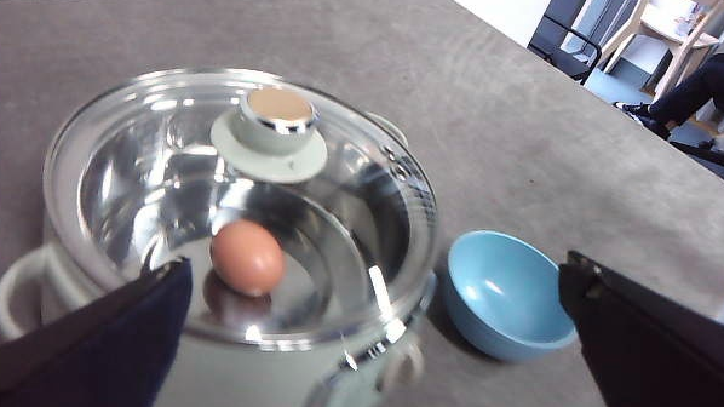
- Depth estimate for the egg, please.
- 365 mm.
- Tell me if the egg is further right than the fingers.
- No.
